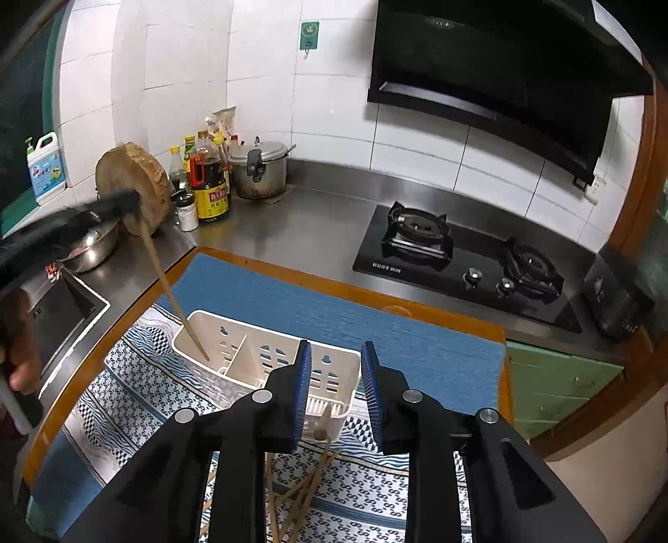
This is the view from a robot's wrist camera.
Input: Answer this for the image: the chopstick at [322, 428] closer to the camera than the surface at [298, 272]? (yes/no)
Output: Yes.
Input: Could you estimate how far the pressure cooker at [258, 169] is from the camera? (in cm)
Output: Approximately 69.9cm.
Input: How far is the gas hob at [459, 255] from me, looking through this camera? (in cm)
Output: It's 72.0cm away.
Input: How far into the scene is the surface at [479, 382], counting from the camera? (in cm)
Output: Roughly 35.7cm from the viewpoint.
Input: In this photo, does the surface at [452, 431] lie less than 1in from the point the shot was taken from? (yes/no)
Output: No.
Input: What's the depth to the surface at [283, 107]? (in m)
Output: It's roughly 0.818m from the lens.
